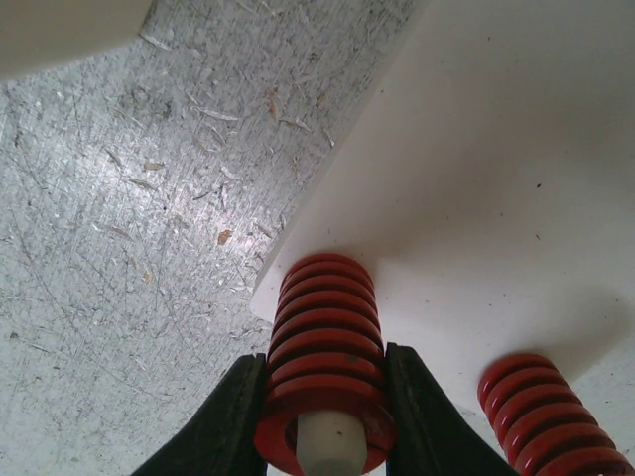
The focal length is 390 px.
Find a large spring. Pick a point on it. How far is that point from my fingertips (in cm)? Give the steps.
Where the fingertips would meet: at (318, 369), depth: about 9.6 cm
Large spring: at (324, 359), depth: about 8.0 cm
Forward = object depth - fingertip depth = 8.0 - 9.6 = -1.6 cm
Right of the fingertips: about 0.1 cm
Down from the fingertips: about -0.7 cm
Total distance = sqrt(forward^2 + right^2 + down^2) = sqrt((-1.6)^2 + 0.1^2 + (-0.7)^2) = 1.7 cm
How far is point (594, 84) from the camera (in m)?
0.107
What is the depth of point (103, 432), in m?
0.174
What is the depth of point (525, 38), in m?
0.102
